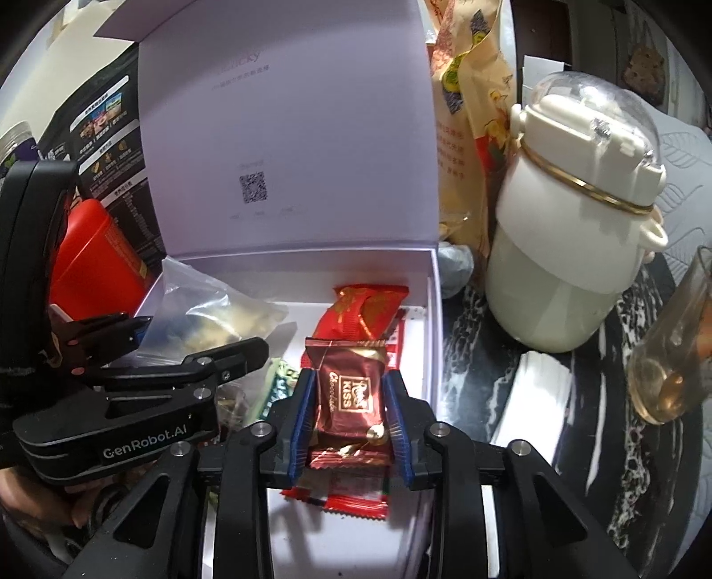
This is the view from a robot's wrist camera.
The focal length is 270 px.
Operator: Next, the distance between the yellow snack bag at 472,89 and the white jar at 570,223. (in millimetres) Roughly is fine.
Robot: 79 mm
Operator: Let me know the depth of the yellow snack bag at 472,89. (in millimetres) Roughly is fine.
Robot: 94 mm
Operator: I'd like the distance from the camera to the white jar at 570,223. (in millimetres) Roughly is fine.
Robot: 85 mm
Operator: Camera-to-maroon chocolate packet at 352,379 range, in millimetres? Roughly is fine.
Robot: 115 mm
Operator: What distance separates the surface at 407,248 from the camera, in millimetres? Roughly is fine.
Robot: 156 mm
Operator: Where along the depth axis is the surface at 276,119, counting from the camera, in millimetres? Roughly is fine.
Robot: 129 mm
